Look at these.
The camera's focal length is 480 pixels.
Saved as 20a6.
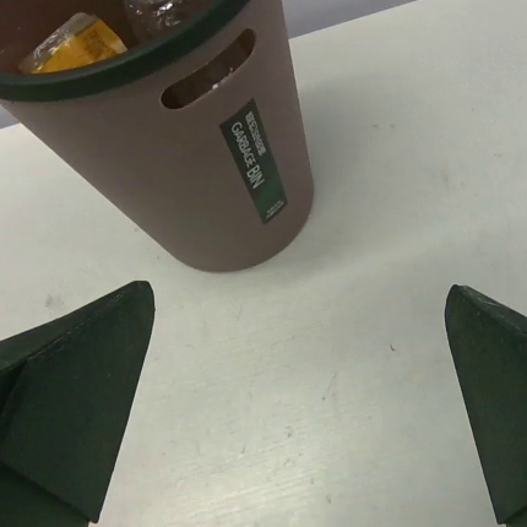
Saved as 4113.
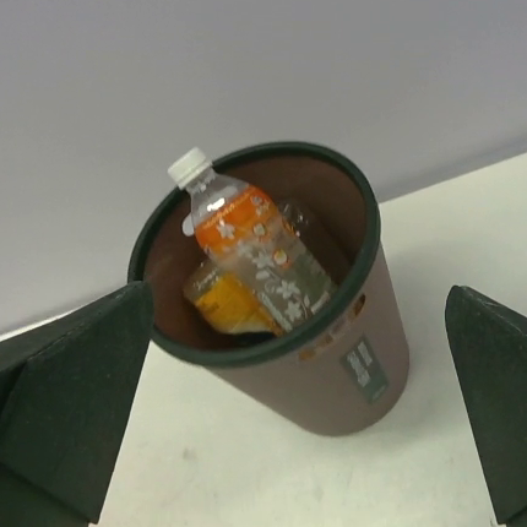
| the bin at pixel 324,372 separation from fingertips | 0.211 meters |
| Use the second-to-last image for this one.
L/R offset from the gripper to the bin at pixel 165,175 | 0.083 meters to the left |
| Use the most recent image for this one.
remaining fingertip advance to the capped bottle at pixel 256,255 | 0.133 meters |
